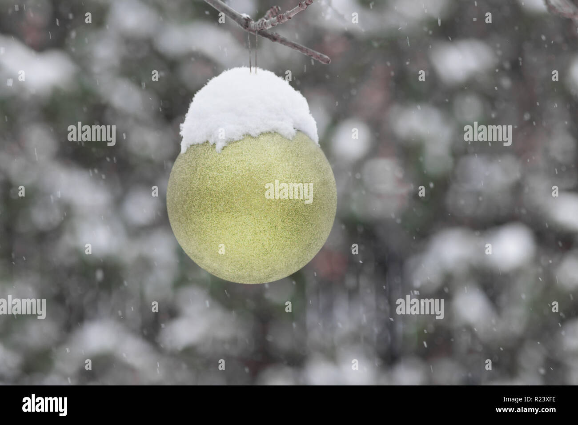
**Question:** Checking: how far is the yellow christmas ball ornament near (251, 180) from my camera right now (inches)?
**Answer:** 11.2

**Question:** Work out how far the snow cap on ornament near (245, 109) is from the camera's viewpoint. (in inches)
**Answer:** 11.8

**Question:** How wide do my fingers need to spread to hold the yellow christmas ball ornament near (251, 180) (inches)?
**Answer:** 3.0

